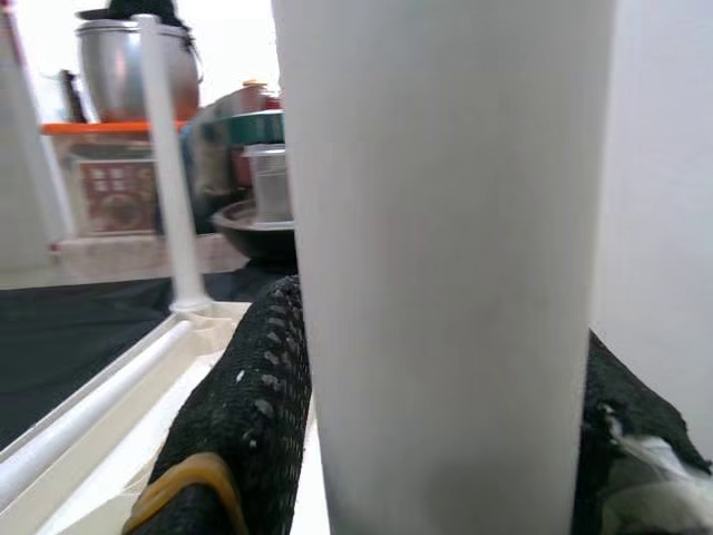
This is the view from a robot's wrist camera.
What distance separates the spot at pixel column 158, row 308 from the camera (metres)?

about 0.690m

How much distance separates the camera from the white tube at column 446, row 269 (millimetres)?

about 54mm

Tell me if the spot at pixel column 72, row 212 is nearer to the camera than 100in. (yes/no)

yes

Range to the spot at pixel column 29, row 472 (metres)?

about 0.336m

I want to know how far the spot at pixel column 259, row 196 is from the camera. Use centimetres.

about 81.3cm

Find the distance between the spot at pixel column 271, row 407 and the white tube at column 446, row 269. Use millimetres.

about 31mm

